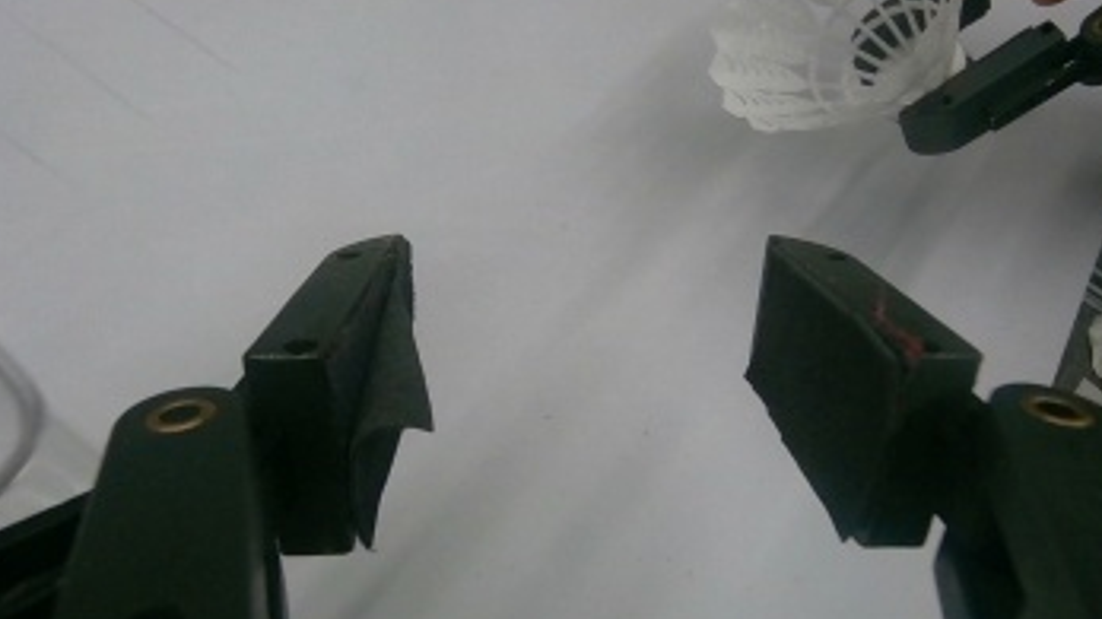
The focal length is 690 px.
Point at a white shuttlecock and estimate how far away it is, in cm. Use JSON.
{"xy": [836, 30], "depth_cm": 19.1}
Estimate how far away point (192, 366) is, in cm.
17.7
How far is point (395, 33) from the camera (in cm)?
24.1
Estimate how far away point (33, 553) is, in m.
0.064
